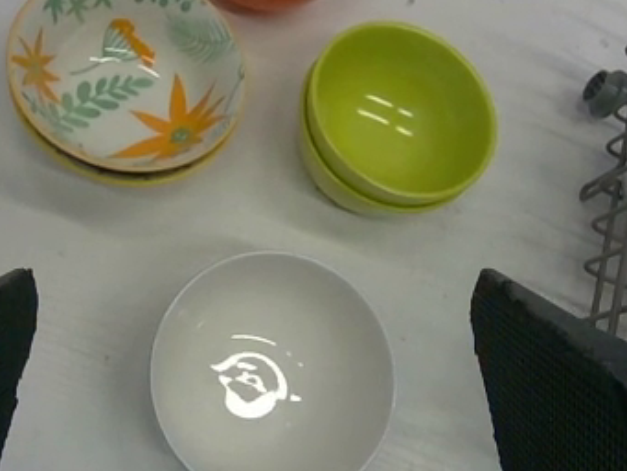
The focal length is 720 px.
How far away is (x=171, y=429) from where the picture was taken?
323mm

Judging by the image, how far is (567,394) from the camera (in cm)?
10.1

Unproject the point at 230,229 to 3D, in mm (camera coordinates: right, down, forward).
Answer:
(-48, -4, 414)

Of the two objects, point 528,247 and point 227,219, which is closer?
point 227,219

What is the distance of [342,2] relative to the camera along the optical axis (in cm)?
49.2

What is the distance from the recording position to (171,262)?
398 mm

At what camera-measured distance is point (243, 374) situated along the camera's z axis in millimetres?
385

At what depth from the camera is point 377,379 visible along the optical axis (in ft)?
1.154

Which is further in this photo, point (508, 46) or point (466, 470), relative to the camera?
point (508, 46)

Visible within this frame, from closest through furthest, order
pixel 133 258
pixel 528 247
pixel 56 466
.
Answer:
1. pixel 56 466
2. pixel 133 258
3. pixel 528 247

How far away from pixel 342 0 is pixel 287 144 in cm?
12.3

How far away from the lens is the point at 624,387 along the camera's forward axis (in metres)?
0.086

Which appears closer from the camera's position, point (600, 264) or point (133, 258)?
point (133, 258)

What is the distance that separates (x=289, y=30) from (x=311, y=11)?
0.024 m

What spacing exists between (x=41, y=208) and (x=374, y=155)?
0.192 m

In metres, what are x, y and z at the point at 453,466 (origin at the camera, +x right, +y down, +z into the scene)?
(0.078, 0.129, 0.411)

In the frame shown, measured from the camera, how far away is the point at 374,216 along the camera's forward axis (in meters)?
0.446

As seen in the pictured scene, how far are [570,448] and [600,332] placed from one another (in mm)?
18

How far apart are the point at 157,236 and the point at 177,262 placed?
1.8cm

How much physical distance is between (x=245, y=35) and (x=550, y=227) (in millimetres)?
238

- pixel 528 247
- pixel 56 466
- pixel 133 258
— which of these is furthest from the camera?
pixel 528 247

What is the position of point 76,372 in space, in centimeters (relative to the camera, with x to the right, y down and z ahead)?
(-12.1, 7.0, 36.4)

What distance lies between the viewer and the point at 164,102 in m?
0.405
